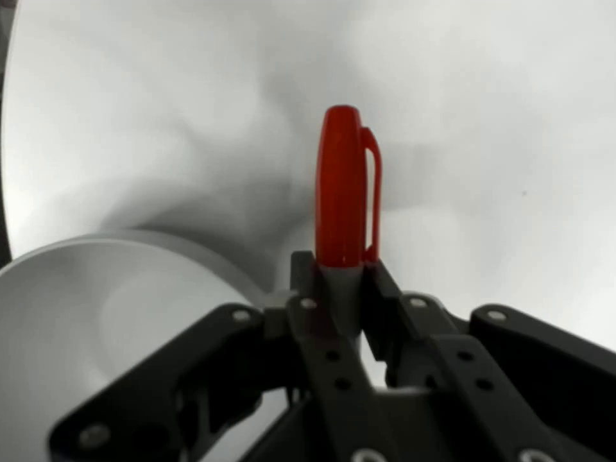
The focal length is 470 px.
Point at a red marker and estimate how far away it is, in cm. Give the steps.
Position in the image: (348, 138)
Edge pixels: (345, 267), (351, 106)
Span in pixels = sqrt((351 - 345)^2 + (267 - 106)^2) = 161 px
Physical span ≈ 5.3 cm
Depth = focal length * physical span / span in pixels = 470 * 5.3 / 161 = 15.5 cm
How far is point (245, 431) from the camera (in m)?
0.26
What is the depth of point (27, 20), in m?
0.23
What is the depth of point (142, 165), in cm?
24.4
